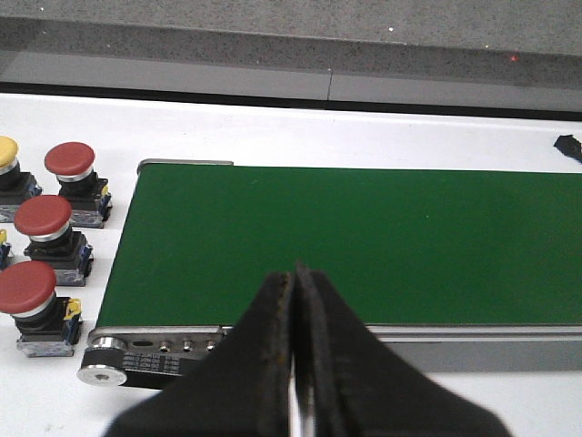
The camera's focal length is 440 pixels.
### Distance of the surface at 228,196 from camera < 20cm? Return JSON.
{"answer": false}

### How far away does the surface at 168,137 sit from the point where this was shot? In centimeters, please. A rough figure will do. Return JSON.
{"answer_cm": 50}

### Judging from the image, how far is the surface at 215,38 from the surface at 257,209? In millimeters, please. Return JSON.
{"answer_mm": 241}

